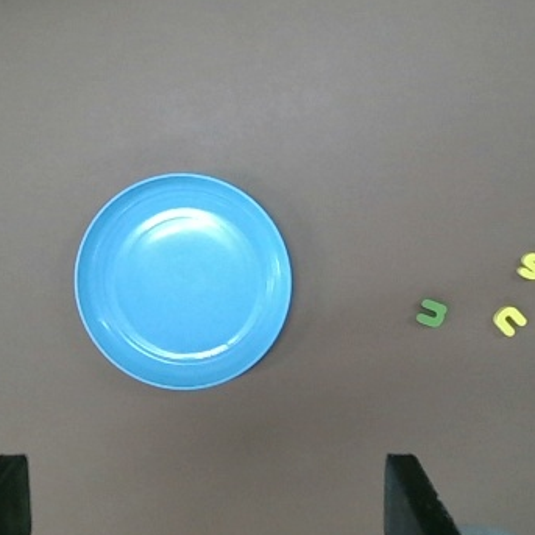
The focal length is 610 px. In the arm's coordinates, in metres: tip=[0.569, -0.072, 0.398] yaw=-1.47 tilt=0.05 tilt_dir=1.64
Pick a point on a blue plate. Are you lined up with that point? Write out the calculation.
Blue plate: at (181, 262)
Going straight down, the gripper lands at: (258, 269)
Error right in the picture: about -0.072 m
Error up in the picture: about 0.006 m
Picture right, in the arm's axes = (cos(yaw), sin(yaw)) = (cos(-1.47), sin(-1.47)) = (0.101, -0.995)
Picture up, in the arm's axes = (-sin(yaw), cos(yaw)) = (0.995, 0.101)
Move = error right * picture right + error up * picture up = -0.072 * (0.101, -0.995) + 0.006 * (0.995, 0.101) = (-0.001, 0.072) m
New position = tip + move = (0.569, -0.072) + (-0.001, 0.072) = (0.568, 0.000) m
Length of the move = sqrt((-0.001)^2 + 0.072^2) = 0.072 m
Lined up (within 0.02 m)? 0.072 >= 0.02, so no
